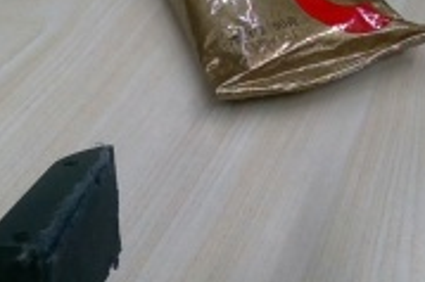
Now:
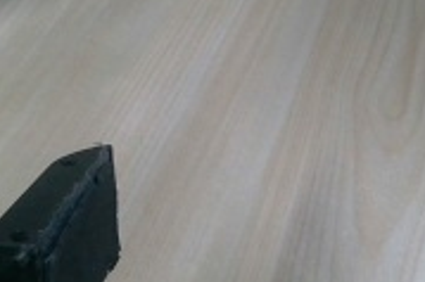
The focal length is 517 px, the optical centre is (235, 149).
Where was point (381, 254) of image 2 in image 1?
out of view
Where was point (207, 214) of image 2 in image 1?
[296, 190]
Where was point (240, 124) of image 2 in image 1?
[324, 115]
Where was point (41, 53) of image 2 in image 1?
[141, 39]
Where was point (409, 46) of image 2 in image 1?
out of view
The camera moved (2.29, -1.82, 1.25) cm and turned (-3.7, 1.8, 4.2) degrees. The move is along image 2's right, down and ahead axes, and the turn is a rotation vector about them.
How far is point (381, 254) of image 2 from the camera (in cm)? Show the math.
Same point in image 1: out of view, so can't triangulate
Depth by eye: about 15.1 cm
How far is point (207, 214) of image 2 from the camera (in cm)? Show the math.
Same point in image 1: (296, 190)
Lens distortion: small
Corrected for the turn = (296, 190) rotated by (3.7, -1.8, -4.2) degrees = (281, 153)
Parallax in x = 281 - 207 = 74 px
Pixels from centre = 281 - 235 = 46 px
Depth = (focal length * move right - pixels from centre * move ahead) / parallax = (517 * 2.29 - 46 * 1.25) / 74 = (1183.93 - 57.5) / 74 = 1126.43 / 74 = 15.2 cm
